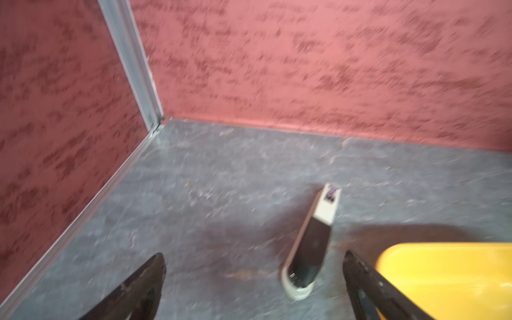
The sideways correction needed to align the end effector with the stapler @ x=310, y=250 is 6 centimetres to the right.
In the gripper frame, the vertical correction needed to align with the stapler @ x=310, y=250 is 7 centimetres down.
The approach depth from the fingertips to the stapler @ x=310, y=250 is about 6 centimetres.
